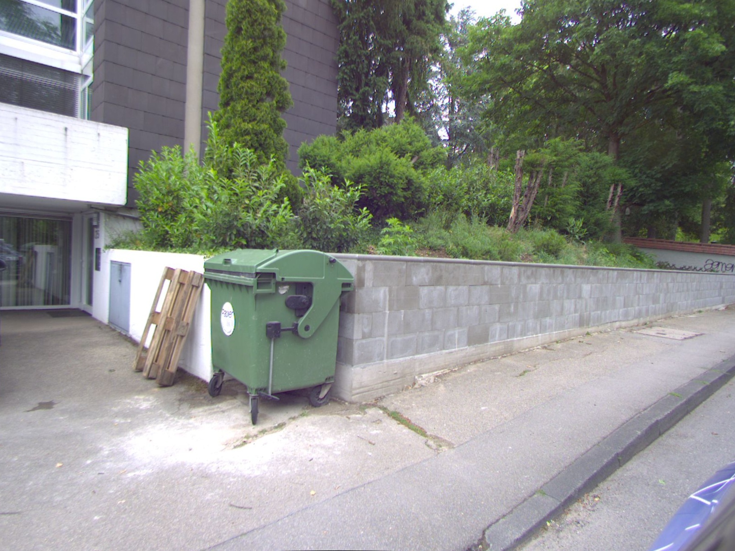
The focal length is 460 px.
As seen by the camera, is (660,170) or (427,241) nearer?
(427,241)

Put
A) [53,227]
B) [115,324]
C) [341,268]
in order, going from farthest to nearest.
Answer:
[53,227], [115,324], [341,268]

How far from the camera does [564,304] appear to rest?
774cm

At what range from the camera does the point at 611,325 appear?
9.31m

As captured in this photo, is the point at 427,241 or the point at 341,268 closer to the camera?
the point at 341,268

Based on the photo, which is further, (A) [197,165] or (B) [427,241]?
(B) [427,241]

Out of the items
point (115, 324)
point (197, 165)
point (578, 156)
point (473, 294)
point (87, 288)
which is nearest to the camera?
point (197, 165)

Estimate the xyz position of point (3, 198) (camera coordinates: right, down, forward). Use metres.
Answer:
(-6.32, -1.28, 7.52)

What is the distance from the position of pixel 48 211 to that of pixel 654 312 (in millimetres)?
13768

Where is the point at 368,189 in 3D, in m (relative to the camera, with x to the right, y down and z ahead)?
(0.01, -1.37, 7.54)

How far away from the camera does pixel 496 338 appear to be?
249 inches

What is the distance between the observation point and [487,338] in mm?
6134

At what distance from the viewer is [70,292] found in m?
9.84

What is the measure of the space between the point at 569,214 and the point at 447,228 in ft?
19.0

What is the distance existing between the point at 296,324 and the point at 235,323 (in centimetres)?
56

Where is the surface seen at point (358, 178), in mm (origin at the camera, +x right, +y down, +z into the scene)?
(-163, -1547, 7531)

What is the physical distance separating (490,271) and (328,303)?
2.87 m

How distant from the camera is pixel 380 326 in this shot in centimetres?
470

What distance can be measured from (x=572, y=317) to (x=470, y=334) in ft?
9.98

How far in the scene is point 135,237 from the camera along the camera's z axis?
7814 mm

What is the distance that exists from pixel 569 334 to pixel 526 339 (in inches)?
58.3

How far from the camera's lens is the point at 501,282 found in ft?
20.8

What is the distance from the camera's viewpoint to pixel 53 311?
29.6ft
